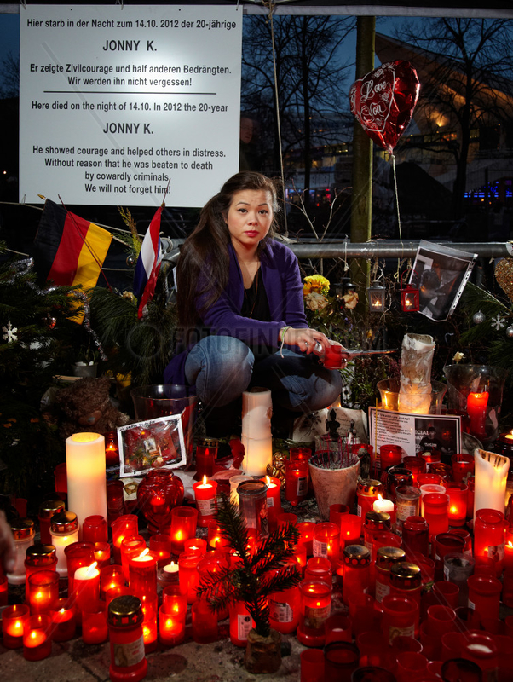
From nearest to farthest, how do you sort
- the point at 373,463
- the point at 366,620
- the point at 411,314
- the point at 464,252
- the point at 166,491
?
the point at 366,620 → the point at 166,491 → the point at 373,463 → the point at 464,252 → the point at 411,314

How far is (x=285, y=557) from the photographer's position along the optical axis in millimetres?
1340

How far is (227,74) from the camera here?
3010mm

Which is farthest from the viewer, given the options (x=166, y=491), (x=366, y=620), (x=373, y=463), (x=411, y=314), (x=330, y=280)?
(x=330, y=280)

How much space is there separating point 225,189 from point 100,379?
0.99m

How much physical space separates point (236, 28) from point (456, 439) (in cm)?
237

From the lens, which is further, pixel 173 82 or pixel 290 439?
pixel 173 82

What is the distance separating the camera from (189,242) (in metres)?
2.46

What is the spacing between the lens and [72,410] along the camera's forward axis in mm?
2152

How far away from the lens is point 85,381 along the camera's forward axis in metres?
2.22

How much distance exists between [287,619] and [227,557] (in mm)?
222

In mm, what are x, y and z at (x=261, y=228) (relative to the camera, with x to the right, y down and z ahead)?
(21, -493, 2441)

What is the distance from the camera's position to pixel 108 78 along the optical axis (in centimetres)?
306

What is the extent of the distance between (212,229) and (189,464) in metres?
1.03

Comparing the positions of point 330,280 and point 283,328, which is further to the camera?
point 330,280

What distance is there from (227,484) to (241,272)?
966 millimetres

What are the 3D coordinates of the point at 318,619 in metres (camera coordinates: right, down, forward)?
(0.15, 0.66, 1.32)

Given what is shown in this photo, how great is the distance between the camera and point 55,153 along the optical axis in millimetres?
3105

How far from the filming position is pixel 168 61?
303cm

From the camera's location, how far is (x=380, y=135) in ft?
10.1

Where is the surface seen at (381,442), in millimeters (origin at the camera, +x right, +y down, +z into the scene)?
(513, 418, 2279)

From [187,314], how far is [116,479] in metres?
0.79

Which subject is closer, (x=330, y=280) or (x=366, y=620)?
(x=366, y=620)
